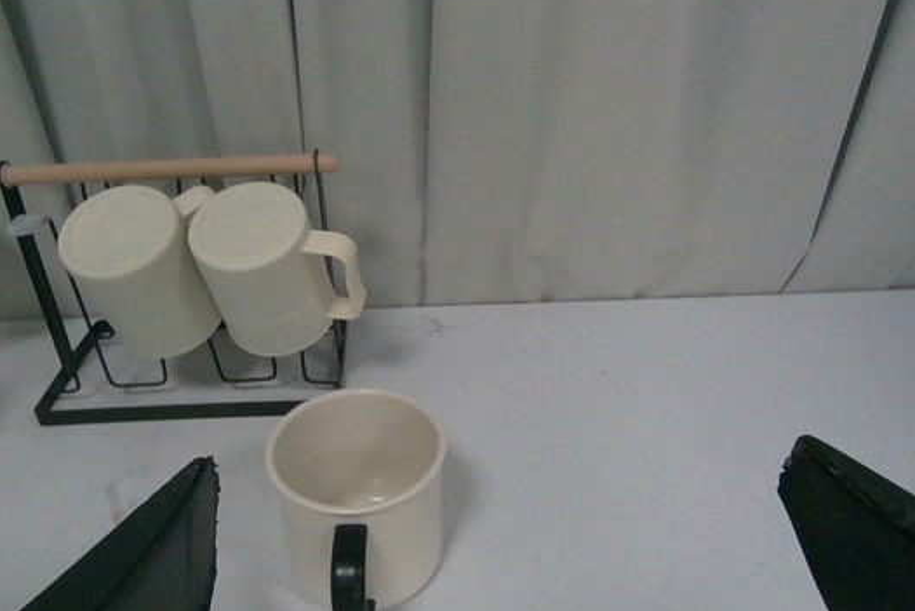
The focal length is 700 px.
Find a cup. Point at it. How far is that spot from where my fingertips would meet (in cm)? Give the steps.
Where the fingertips would meet: at (471, 461), depth ≈ 10.0 cm
Cup: at (355, 455), depth ≈ 42.5 cm
Ahead = object depth - fingertip depth = 42.5 - 10.0 = 32.5 cm
Right of the fingertips ≈ -4.5 cm
Down from the fingertips ≈ 6.9 cm
Straight-line distance = √(ahead² + right² + down²) = √(32.5² + (-4.5)² + 6.9²) = 33.5 cm
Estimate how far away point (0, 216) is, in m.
0.555
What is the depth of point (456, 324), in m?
0.612
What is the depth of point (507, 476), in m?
0.458
